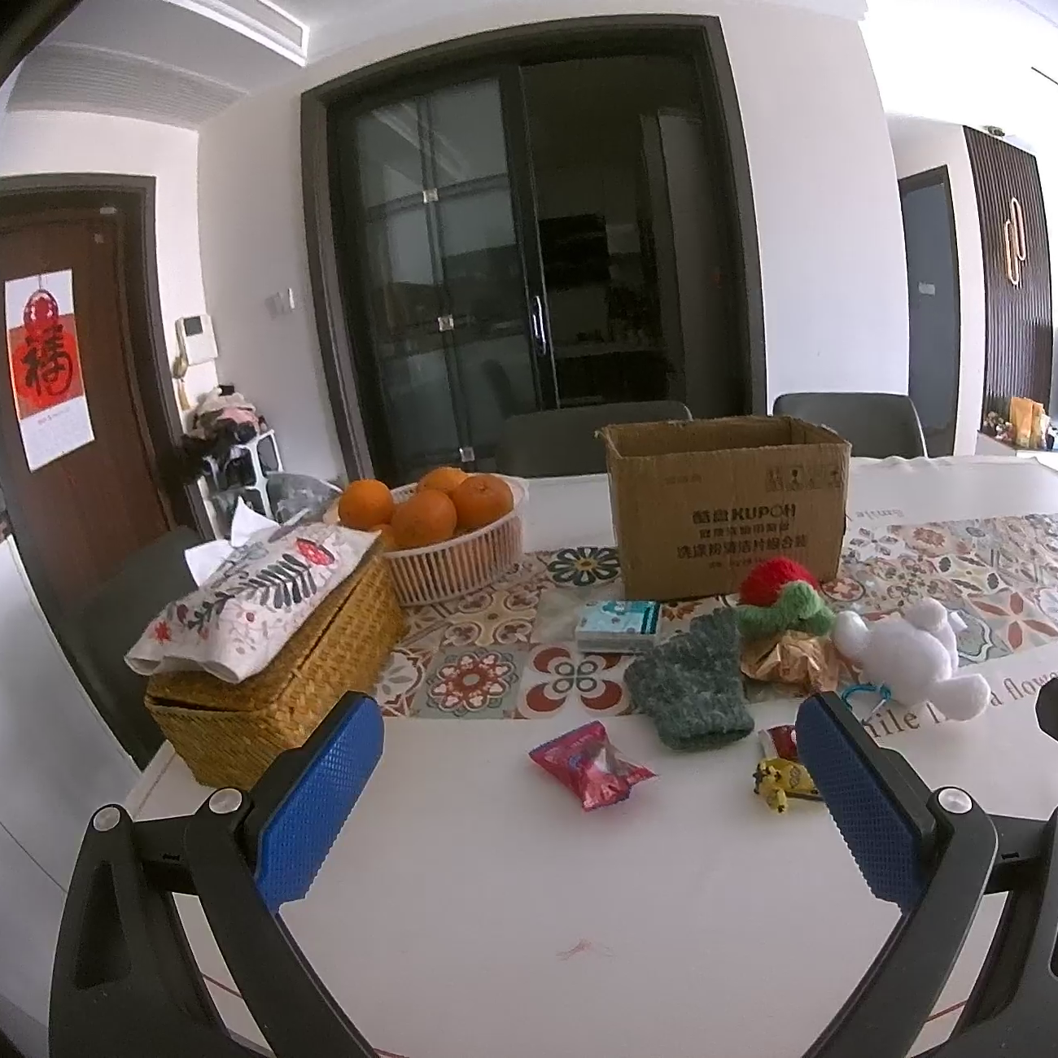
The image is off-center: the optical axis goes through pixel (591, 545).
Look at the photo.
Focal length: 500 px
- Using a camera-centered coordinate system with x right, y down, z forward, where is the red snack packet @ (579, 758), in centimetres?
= -0.7, 13.1, 30.2
